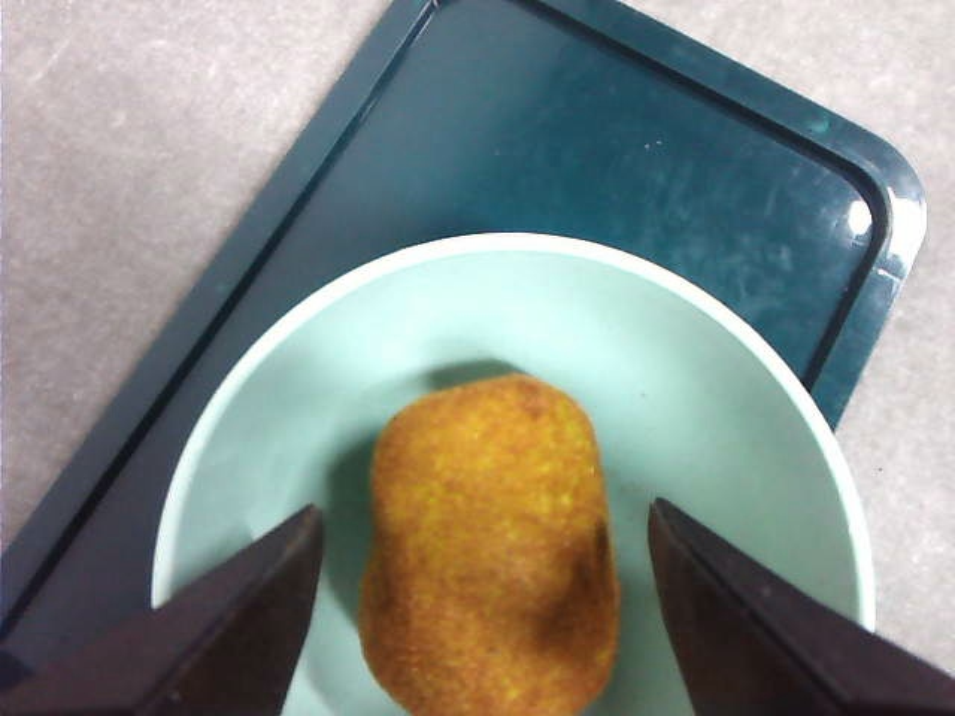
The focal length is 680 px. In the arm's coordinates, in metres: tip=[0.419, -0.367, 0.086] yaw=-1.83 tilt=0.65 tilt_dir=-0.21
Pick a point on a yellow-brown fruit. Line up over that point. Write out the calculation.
Yellow-brown fruit: pixel (493, 560)
Going straight down, the gripper lands at: (494, 522)
Offset right in the image ~ 0.000 m
Offset up in the image ~ -0.007 m
Image right, in the arm's axes = (cos(yaw), sin(yaw)) = (cos(-1.83), sin(-1.83)) = (-0.256, -0.967)
Image up, in the arm's axes = (-sin(yaw), cos(yaw)) = (0.967, -0.256)
Move = offset right * image right + offset up * image up = 0.000 * (-0.256, -0.967) + (-0.007) * (0.967, -0.256) = (-0.007, 0.002) m
Target = tip + move = (0.419, -0.367) + (-0.007, 0.002) = (0.412, -0.365) m
Length of the move = sqrt((-0.007)**2 + 0.002**2) = 0.007 m
Lined up before the move (within 0.02 m)? 0.007 < 0.02, so yes
